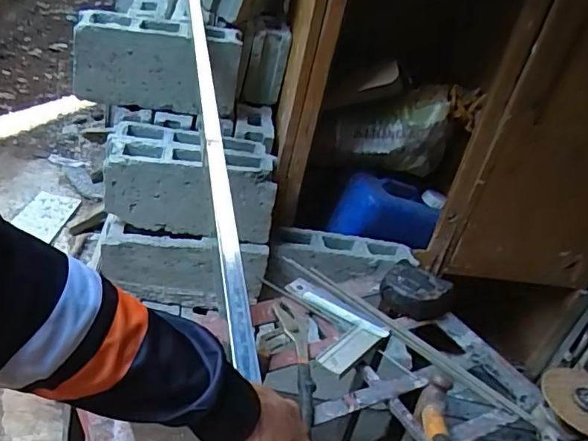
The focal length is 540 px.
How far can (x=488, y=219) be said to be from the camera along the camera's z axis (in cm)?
153.3

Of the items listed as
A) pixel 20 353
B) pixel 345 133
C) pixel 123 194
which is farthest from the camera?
pixel 345 133

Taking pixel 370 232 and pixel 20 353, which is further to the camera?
pixel 370 232

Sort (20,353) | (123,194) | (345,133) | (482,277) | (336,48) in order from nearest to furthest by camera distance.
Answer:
1. (20,353)
2. (123,194)
3. (336,48)
4. (345,133)
5. (482,277)

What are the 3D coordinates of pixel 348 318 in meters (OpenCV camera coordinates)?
(0.069, 0.132, 0.736)

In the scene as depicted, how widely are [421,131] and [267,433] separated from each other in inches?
44.89

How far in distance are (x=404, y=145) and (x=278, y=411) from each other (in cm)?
110.1

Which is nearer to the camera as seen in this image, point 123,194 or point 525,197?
point 123,194

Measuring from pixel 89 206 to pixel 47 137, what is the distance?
1.934 ft

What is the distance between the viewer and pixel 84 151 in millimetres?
2357

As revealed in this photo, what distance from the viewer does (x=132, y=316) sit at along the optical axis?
1.166 feet

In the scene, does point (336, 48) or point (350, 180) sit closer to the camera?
point (336, 48)

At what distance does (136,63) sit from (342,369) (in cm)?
88.7

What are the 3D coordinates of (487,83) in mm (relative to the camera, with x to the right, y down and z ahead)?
(466, -337, 1477)

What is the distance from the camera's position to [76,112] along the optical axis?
8.441 feet

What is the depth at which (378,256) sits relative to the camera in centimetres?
140.9

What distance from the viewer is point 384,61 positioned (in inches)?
54.18

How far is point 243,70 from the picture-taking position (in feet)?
4.468

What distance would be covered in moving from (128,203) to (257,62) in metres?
0.489

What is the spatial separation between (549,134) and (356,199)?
0.458m

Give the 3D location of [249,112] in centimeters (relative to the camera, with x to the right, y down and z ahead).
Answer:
(-12.7, -29.1, 147.7)

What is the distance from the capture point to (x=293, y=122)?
4.351 ft

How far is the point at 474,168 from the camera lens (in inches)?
55.98
